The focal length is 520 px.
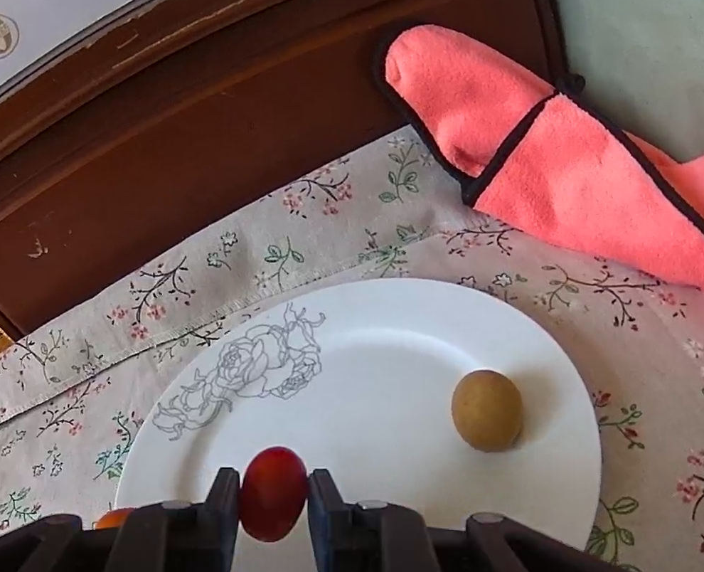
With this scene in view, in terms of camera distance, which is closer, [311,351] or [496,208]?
[311,351]

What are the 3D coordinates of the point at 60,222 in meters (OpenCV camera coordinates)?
(-0.182, -0.045, 0.298)

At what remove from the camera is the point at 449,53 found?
0.276 m

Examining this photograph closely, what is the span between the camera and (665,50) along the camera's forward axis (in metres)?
0.238

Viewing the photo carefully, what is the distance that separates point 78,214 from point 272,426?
187mm

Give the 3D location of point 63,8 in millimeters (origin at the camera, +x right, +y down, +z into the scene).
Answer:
(-169, -182, 263)

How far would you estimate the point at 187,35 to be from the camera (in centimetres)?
24.7

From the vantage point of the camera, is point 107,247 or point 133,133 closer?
point 133,133

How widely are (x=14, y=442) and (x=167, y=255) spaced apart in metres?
0.165

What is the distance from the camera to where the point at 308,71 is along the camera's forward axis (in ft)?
0.960

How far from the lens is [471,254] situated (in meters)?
0.291

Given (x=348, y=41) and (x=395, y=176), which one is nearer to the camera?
(x=348, y=41)

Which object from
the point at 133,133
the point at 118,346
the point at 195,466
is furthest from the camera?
the point at 118,346

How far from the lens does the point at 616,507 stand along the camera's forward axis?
0.534 feet

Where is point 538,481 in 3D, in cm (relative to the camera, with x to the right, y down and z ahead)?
(6.8, 6.6, 17.1)

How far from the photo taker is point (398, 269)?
0.296m

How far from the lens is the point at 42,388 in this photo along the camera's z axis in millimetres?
303

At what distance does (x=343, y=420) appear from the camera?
0.734 feet

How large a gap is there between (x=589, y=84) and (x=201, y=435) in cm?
33.5

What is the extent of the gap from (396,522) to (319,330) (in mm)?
177

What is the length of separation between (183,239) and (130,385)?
10.0 centimetres

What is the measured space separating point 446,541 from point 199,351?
236 millimetres

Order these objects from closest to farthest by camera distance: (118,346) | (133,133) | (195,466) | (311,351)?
(195,466), (311,351), (133,133), (118,346)
